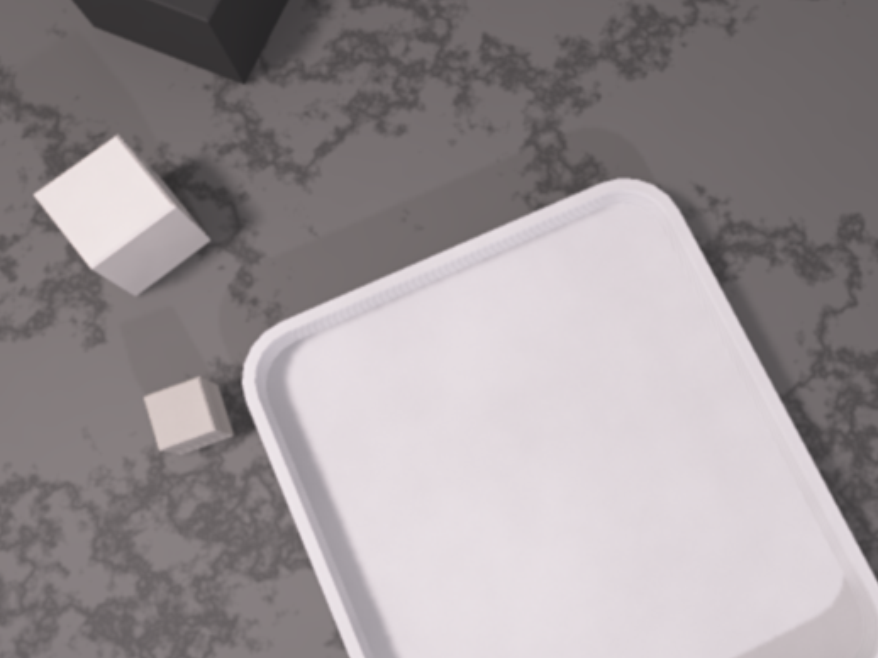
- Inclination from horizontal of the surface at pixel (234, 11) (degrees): 90°
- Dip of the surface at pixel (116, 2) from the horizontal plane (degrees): 90°
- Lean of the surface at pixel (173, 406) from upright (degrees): 90°
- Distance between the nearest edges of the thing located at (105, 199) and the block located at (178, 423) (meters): 0.045 m
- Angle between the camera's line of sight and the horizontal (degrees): 75°
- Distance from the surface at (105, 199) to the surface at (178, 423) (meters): 0.083 m
